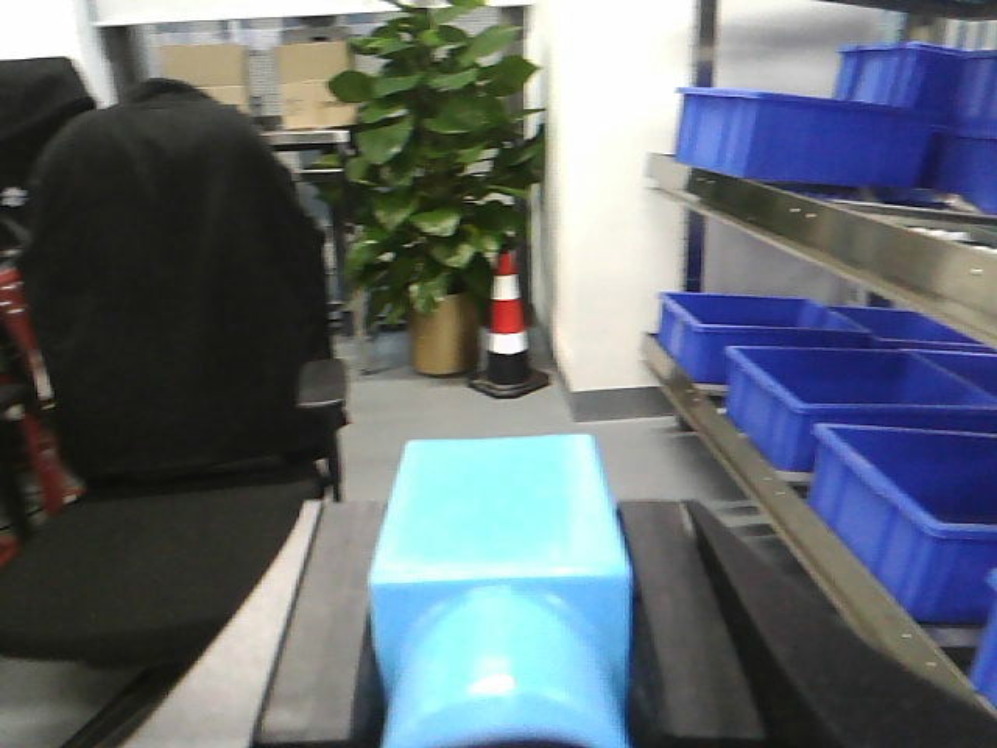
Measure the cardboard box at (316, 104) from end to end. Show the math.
Actual size ≈ 22.3 cm
Opposite edges: (282, 106), (345, 103)
Size in the image = √((345 - 282)² + (106 - 103)²) = 63 px
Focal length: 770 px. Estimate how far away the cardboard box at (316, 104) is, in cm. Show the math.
Distance from the camera = focal length · actual size / size in the image = 770 · 22.3 / 63 = 272.6 cm
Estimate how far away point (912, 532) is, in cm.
111.2
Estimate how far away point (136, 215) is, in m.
1.399
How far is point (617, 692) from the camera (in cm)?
8.6
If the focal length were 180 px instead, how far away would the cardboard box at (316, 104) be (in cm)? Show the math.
Distance from the camera = focal length · actual size / size in the image = 180 · 22.3 / 63 = 63.7 cm
